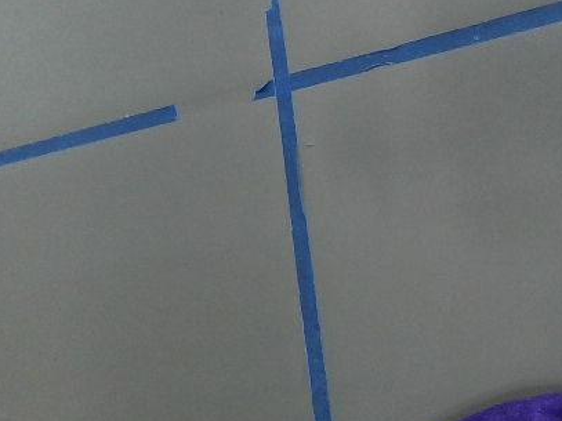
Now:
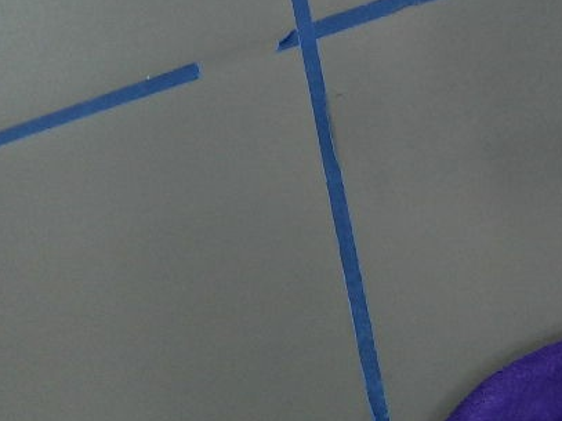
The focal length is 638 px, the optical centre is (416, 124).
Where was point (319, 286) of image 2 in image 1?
[277, 332]
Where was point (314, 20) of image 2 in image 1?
[290, 72]
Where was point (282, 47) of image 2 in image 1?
[258, 96]
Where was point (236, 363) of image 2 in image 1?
[191, 405]
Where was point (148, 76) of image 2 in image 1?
[126, 115]
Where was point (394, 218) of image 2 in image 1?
[353, 270]
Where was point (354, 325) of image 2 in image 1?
[308, 373]
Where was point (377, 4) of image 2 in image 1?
[351, 62]
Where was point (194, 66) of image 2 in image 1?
[171, 109]
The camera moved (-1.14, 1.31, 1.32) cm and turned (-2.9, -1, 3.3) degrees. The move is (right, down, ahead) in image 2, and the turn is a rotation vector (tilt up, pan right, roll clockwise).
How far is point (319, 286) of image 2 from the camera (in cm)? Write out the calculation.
Match in image 1: (277, 332)
Lens distortion: small
Corrected for the turn = (277, 332) rotated by (2.9, 1, -3.3) degrees = (302, 303)
Parallax in x = 302 - 319 = -17 px
Pixels from centre = 302 - 416 = -114 px
Depth = (focal length · move right - pixels from centre · move ahead) / parallax = (638 · (-1.14) - (-114) · 1.32) / (-17) = (-727.32 - (-150.48)) / (-17) = -576.84 / (-17) = 33.9 cm
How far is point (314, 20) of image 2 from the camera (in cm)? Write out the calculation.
Match in image 1: (290, 72)
Lens distortion: small
Corrected for the turn = (290, 72) rotated by (2.9, 1, -3.3) degrees = (297, 47)
Parallax in y = 47 - 20 = 27 px
Pixels from centre = 47 - 124 = -77 px
Depth = (focal length · move down - pixels from centre · move ahead) / parallax = (638 · 1.31 - (-77) · 1.32) / 27 = (835.78 - (-101.64)) / 27 = 937.42 / 27 = 34.7 cm
